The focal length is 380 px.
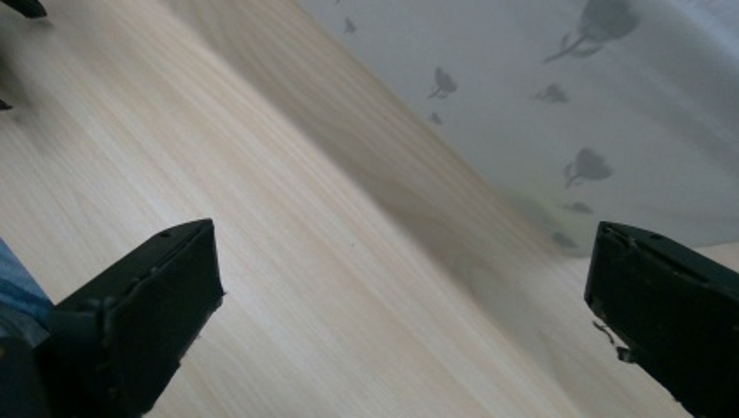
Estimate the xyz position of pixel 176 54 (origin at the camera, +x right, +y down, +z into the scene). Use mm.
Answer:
(-172, -138, 337)

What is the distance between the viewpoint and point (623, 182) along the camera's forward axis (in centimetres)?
18.1

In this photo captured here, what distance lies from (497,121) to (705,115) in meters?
0.104

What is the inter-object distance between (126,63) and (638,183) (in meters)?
0.398

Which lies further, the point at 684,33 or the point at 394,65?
the point at 394,65

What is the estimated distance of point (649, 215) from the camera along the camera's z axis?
18.5 cm

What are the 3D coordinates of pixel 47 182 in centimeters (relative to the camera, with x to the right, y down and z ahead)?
(-27.3, -2.3, 32.0)

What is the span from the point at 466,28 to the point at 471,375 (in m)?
0.235

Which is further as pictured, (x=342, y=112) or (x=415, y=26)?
(x=342, y=112)

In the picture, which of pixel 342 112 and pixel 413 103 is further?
pixel 342 112

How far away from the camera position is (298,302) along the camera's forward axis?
0.294 metres

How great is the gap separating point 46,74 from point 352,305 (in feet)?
1.129

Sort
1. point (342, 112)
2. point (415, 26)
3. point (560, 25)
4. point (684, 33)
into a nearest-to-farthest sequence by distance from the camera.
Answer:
point (684, 33) < point (560, 25) < point (415, 26) < point (342, 112)

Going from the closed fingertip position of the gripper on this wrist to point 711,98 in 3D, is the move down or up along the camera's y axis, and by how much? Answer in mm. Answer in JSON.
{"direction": "up", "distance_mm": 42}

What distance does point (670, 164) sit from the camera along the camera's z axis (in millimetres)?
153

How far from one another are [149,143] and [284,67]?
0.439ft

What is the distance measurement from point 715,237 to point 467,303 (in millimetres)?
158

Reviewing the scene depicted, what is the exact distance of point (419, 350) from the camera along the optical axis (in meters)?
0.285

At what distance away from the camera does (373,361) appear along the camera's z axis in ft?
0.934

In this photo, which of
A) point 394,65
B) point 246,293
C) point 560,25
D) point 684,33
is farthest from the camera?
point 246,293

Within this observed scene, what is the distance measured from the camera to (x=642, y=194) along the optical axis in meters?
0.178

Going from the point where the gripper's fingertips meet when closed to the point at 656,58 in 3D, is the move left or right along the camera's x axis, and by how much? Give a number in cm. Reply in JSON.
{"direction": "right", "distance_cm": 8.8}

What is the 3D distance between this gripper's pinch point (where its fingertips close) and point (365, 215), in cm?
19.4

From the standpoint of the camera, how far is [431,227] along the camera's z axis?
0.302 m

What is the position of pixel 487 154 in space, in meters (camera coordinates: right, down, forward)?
(0.082, -0.038, 0.262)

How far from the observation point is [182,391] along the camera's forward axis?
285mm

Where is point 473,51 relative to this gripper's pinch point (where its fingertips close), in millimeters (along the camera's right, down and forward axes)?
(45, -87, 81)
